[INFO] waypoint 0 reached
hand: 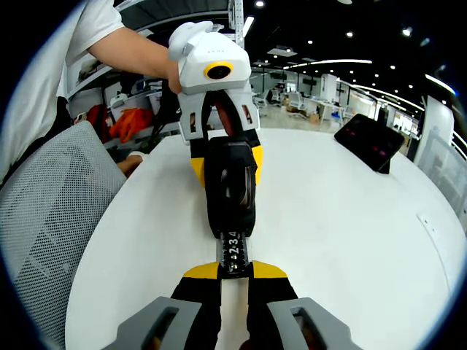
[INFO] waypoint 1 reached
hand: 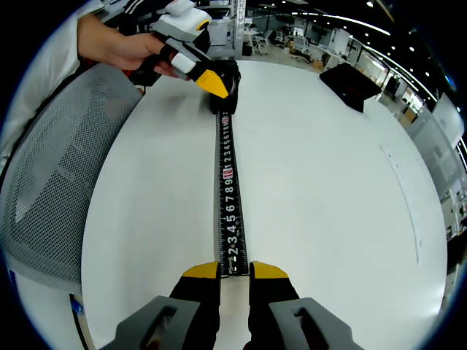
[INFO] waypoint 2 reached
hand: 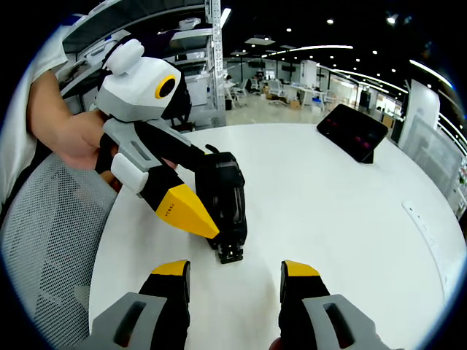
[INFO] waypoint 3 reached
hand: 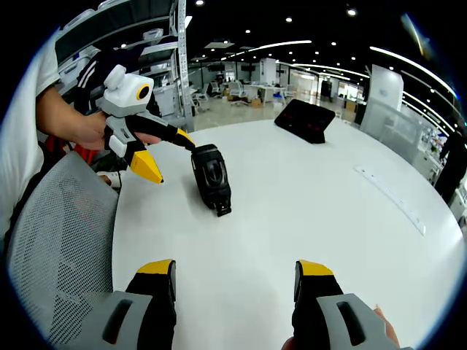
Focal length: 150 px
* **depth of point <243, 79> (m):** 4.72
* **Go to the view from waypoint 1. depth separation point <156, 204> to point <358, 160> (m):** 0.05
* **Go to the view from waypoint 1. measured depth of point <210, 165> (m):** 0.18
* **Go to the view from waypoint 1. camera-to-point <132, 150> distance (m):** 0.19
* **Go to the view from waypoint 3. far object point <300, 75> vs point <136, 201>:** point <300, 75>
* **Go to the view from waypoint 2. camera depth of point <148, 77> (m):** 0.08
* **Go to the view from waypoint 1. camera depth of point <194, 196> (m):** 0.16
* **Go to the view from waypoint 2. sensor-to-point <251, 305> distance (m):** 0.12
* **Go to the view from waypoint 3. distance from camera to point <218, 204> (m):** 0.24
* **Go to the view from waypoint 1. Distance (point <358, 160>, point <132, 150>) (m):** 0.37
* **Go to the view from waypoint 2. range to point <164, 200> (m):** 0.10
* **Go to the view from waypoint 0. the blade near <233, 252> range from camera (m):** 0.12
